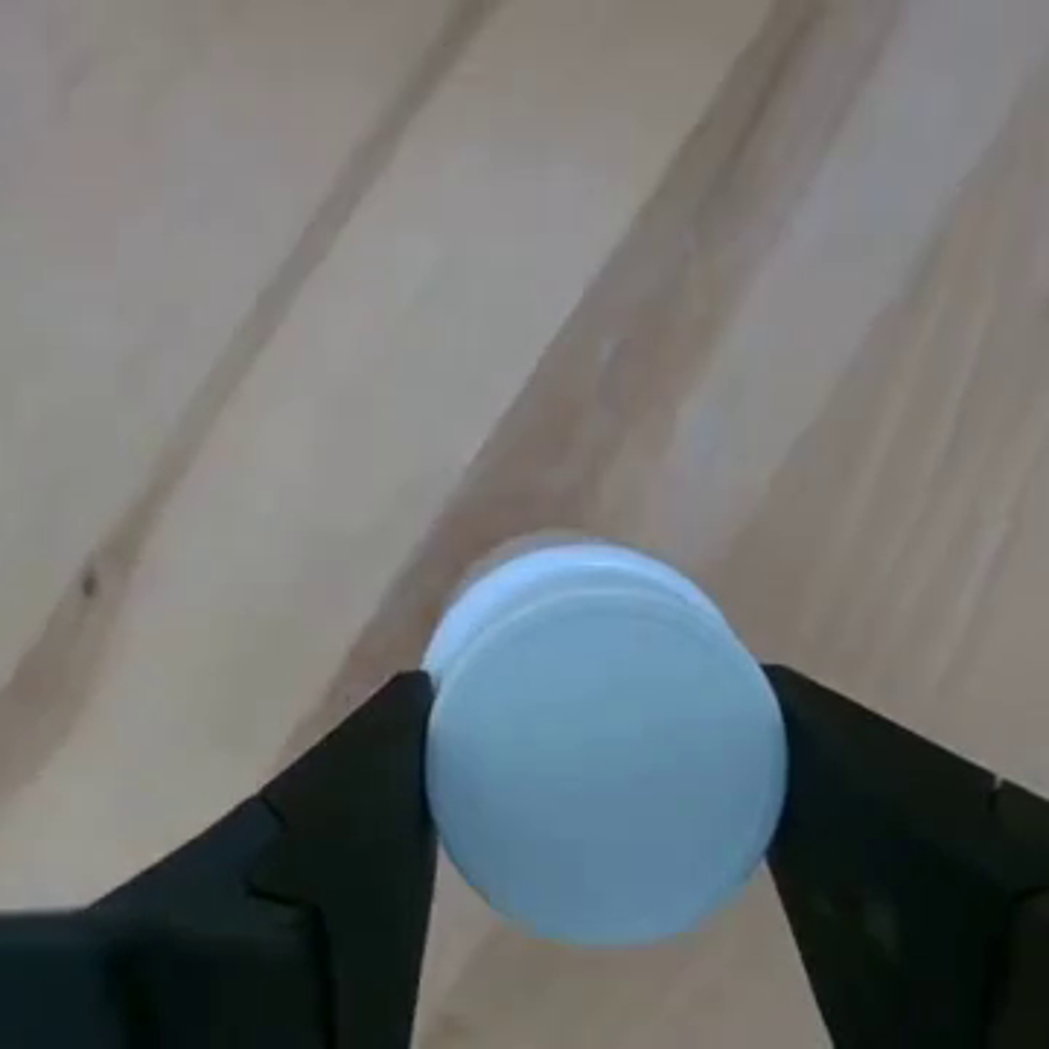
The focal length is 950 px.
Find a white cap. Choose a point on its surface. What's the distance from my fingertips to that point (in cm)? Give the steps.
Where the fingertips would meet: at (584, 699), depth: about 11.0 cm
White cap: at (601, 741), depth: about 8.8 cm
Forward = object depth - fingertip depth = 8.8 - 11.0 = -2.2 cm
Right of the fingertips: about 0.0 cm
Down from the fingertips: about 0.0 cm
Straight-line distance = sqrt(forward^2 + right^2 + down^2) = sqrt((-2.2)^2 + 0.0^2 + 0.0^2) = 2.2 cm
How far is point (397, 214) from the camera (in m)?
0.174
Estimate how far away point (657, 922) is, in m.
0.089
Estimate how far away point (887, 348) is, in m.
0.179
